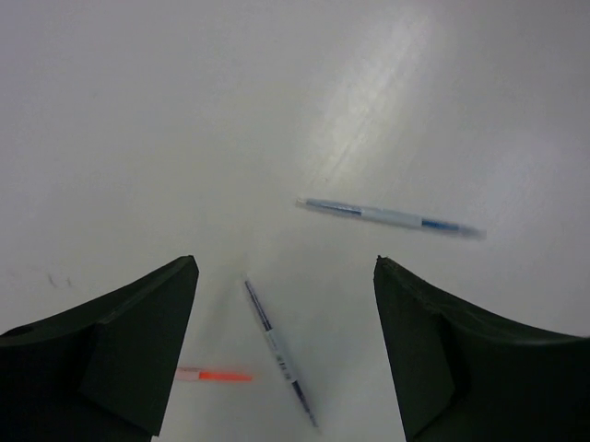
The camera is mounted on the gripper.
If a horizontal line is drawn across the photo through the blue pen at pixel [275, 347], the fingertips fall above it.
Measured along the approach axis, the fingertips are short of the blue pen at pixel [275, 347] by 32 mm.
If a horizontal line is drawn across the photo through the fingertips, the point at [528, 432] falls below it.
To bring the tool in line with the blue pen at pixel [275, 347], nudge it left.
